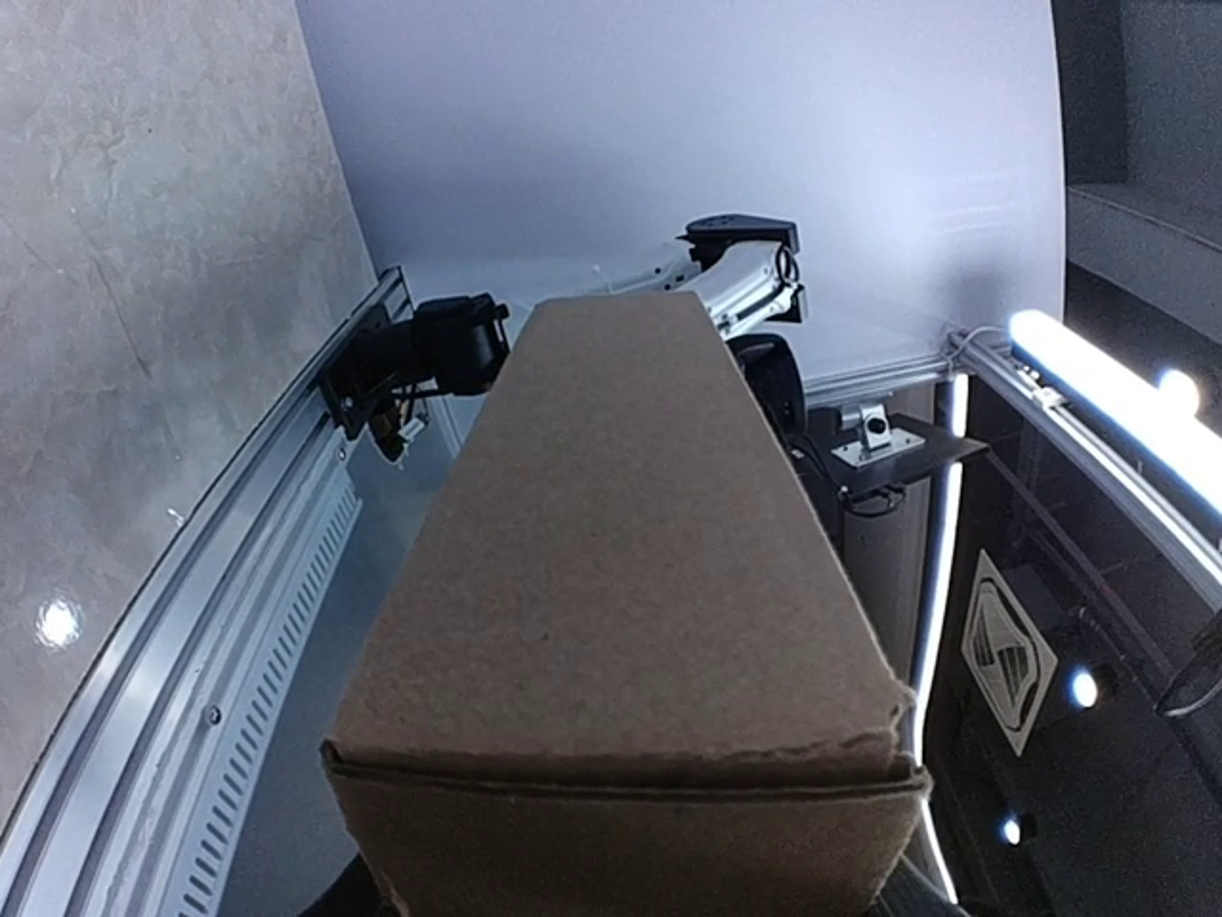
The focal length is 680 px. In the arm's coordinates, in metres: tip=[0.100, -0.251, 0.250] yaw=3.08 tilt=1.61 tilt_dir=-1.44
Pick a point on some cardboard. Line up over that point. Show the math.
Cardboard: at (625, 702)
Going straight down, the gripper lands: left of the image
Error right in the image ≈ -0.036 m, after correcting for the viewing angle (in raw pixels, the point is right of the landing spot)
Error up in the image ≈ -0.028 m
Image right, in the arm's axes = (cos(yaw), sin(yaw)) = (cos(3.08), sin(3.08)) = (-0.998, 0.062)
Image up, in the arm's axes = (-sin(yaw), cos(yaw)) = (-0.062, -0.998)
Move = error right × image right + error up × image up = -0.036 × (-0.998, 0.062) + (-0.028) × (-0.062, -0.998) = (0.038, 0.026) m
Target = tip + move = (0.100, -0.251) + (0.038, 0.026) = (0.138, -0.225) m
Distance to move = √(0.038² + 0.026²) = 0.046 m
Lined up to begin with (within 0.02 m)? 0.046 ≥ 0.02, so no
